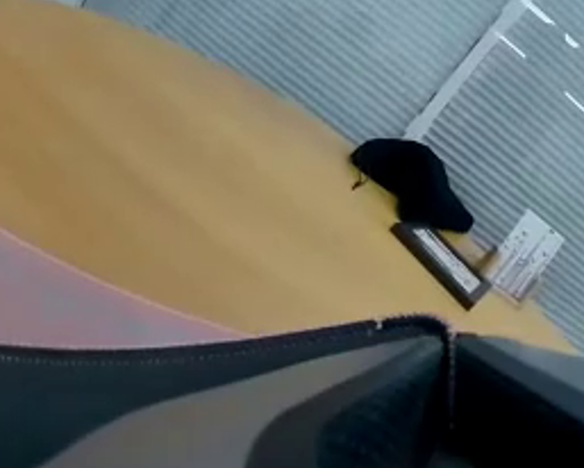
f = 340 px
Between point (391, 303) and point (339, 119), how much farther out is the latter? ~41 cm
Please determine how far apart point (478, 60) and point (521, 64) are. ~9 cm
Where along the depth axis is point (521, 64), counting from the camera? ~53 cm
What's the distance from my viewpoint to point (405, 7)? ~58 cm
